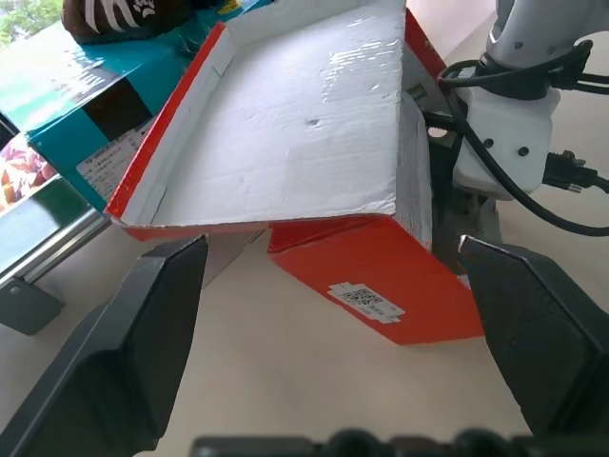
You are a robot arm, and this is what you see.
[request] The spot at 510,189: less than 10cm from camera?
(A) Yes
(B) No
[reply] B
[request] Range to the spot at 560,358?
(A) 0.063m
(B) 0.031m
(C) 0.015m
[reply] A
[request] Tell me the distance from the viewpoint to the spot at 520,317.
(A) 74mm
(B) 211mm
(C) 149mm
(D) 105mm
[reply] A
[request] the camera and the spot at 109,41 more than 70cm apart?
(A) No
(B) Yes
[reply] A
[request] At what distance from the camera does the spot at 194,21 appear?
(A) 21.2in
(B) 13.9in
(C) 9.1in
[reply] B
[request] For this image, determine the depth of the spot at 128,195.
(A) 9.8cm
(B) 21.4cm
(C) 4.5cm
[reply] B
